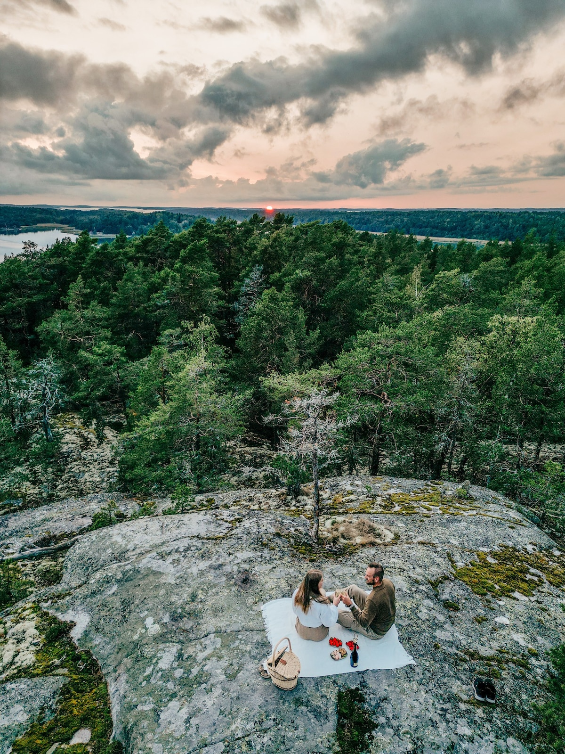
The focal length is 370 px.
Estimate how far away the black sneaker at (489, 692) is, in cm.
525.8
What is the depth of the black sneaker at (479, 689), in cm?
530.5
